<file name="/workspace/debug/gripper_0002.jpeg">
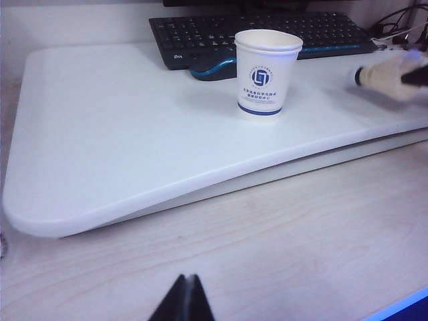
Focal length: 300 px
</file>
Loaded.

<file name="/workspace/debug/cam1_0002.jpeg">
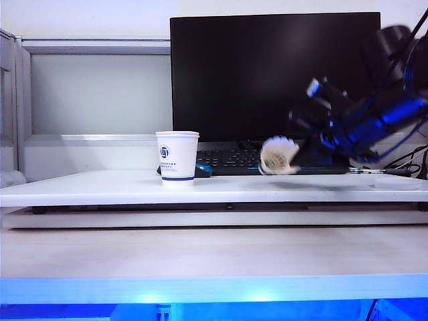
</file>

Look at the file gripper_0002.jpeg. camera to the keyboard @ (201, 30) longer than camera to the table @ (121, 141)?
Yes
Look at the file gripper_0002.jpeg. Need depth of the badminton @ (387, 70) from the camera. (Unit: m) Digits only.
0.387
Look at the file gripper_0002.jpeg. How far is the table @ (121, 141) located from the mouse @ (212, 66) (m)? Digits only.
0.212
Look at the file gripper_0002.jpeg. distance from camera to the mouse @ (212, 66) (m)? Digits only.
0.458
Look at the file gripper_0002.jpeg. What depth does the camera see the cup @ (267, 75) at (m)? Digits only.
0.320
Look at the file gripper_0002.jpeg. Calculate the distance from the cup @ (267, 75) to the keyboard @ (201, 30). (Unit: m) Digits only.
0.269
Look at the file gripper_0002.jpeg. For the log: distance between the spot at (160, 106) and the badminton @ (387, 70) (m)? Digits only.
0.290
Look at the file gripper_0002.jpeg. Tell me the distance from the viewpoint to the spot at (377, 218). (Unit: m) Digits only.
0.317
